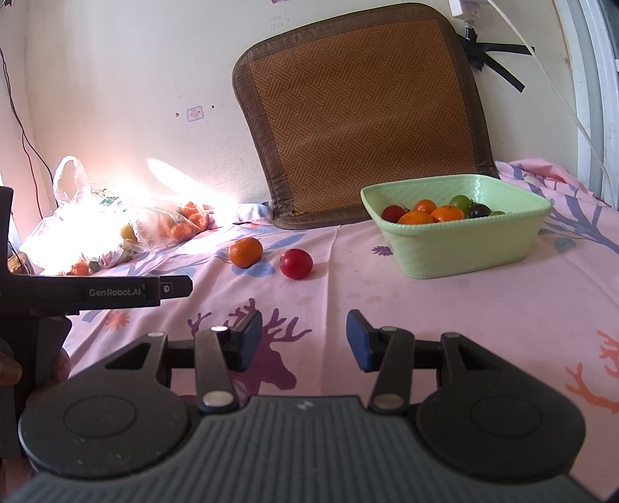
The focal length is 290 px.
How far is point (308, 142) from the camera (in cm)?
44.1
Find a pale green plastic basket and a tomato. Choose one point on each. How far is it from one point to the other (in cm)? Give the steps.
Pale green plastic basket: pixel (445, 248), depth ≈ 20.0 cm
Tomato: pixel (295, 262), depth ≈ 26.1 cm
Gap across the image ≈ 11.5 cm
Depth gap = 26.1 - 20.0 = 6.1 cm
Straight-line distance = sqrt(gap across the image^2 + depth gap^2) = sqrt(11.5^2 + 6.1^2) = 13.0 cm
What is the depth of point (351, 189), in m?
0.46
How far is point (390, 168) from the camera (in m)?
0.44
